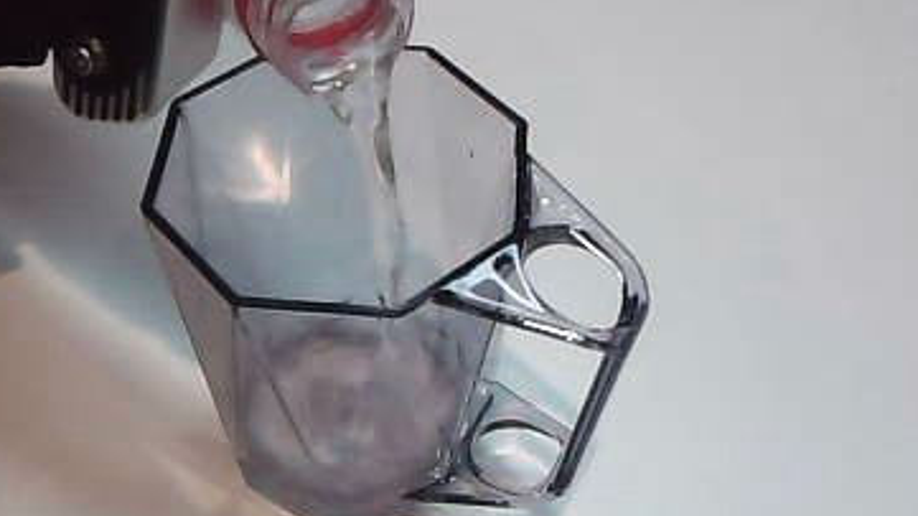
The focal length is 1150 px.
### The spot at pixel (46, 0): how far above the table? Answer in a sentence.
It's 13.5 centimetres up.

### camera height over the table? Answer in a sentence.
It's 26.9 centimetres up.

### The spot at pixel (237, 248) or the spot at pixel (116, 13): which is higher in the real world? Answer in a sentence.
The spot at pixel (116, 13) is higher.

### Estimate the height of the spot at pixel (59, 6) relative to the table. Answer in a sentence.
Its height is 13.4 centimetres.

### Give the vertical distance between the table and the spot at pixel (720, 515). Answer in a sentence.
It's 0.0 centimetres up.

